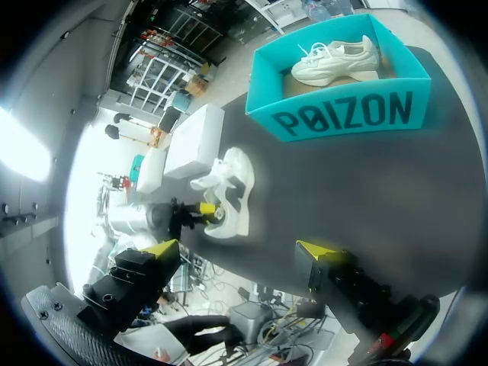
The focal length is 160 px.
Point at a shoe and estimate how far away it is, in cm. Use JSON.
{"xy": [227, 186], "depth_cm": 45.0}
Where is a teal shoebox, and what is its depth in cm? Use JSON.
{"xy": [338, 116], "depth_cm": 26.0}
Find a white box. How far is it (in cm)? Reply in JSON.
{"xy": [195, 141], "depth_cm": 62.3}
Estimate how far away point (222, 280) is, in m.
1.512
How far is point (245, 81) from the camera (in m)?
1.984
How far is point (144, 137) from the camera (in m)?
3.977
